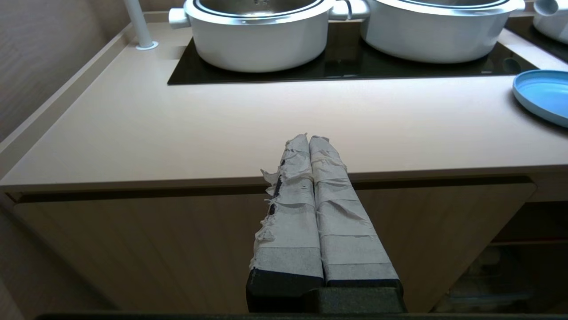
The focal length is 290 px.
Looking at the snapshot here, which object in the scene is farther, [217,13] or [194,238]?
[217,13]

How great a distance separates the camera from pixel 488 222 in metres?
0.507

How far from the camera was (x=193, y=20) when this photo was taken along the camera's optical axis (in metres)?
0.589

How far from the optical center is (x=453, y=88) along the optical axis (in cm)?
58.3

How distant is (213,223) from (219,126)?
0.164m

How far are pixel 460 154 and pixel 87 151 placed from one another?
1.917 feet

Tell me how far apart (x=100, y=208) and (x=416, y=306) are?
2.559 ft

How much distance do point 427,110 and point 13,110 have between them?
0.735m

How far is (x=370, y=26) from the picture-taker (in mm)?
694

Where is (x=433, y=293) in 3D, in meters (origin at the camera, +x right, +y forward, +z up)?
(0.367, 0.715, -0.318)

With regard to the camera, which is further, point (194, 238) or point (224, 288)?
point (224, 288)

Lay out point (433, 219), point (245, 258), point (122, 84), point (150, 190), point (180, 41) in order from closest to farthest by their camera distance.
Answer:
point (150, 190) < point (433, 219) < point (245, 258) < point (122, 84) < point (180, 41)

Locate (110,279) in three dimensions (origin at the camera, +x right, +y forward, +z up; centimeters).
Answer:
(-37.1, 61.2, -24.4)

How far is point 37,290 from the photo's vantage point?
1.799 feet

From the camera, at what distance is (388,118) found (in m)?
0.512

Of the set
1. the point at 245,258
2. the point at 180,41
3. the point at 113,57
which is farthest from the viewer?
the point at 180,41

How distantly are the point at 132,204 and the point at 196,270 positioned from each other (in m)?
0.214

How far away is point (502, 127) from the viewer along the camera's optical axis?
48.9 centimetres

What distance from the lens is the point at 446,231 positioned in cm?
52.0

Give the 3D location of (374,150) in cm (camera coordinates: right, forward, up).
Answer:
(13.8, 44.8, 2.1)

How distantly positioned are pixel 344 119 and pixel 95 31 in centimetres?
68.2

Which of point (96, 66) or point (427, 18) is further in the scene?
point (96, 66)

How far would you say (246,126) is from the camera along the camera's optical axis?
50.1 centimetres
